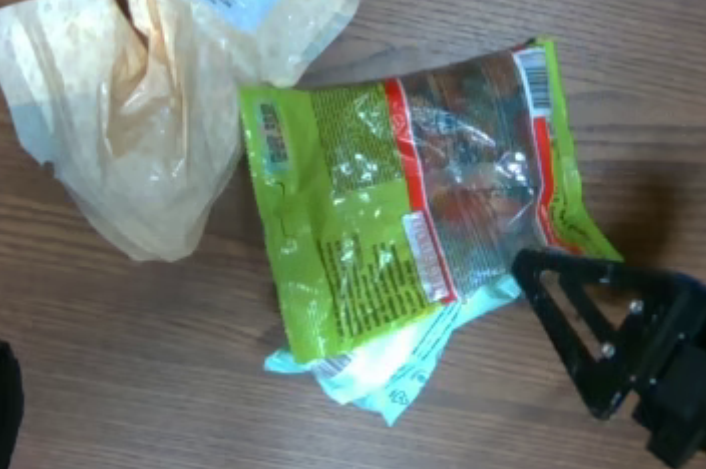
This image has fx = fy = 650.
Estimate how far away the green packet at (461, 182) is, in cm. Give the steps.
Physical span ≈ 17.4 cm
Edges: (266, 228), (573, 156)
Apparent span = sqrt((573 - 266)^2 + (228 - 156)^2) = 315 px
Distance = focal length * physical span / apparent span = 650 * 17.4 / 315 = 35.9 cm
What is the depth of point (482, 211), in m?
0.346
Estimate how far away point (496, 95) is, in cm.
34.8
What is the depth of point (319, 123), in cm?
34.3
